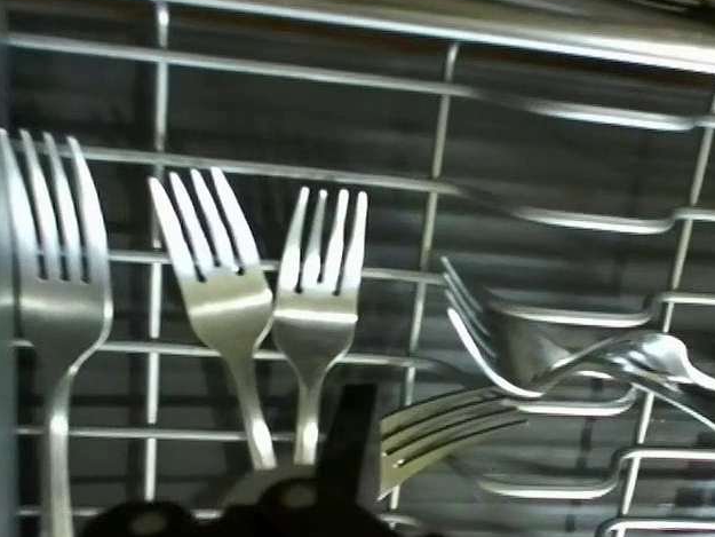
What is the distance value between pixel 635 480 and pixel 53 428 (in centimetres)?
21.3

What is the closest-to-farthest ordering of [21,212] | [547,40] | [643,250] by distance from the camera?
1. [547,40]
2. [21,212]
3. [643,250]

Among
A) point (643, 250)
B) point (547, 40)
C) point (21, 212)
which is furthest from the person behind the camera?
point (643, 250)

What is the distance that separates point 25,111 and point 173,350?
0.085 meters

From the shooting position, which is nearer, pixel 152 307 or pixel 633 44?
pixel 633 44

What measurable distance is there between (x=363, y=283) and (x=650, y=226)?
0.105m

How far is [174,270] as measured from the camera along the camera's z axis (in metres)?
0.275

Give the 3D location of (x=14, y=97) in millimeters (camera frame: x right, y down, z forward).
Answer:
(-99, -49, 261)

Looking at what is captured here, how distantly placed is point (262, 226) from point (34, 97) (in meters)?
0.075

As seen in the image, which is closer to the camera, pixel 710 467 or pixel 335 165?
pixel 335 165

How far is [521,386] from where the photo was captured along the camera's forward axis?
29.0 cm

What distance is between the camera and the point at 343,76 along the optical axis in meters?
0.262

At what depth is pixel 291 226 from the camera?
0.907 ft

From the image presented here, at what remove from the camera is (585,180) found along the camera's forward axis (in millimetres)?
288

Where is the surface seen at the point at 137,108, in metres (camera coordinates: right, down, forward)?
(-0.066, -0.048, 0.267)

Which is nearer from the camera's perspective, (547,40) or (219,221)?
(547,40)

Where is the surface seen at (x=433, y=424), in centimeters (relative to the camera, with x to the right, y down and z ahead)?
(2.7, 5.6, 29.7)

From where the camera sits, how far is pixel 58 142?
264 mm

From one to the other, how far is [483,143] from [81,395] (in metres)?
0.159

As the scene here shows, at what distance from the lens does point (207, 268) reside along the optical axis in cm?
27.6

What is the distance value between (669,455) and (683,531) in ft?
0.130

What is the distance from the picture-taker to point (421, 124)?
0.277 m

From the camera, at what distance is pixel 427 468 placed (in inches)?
12.34
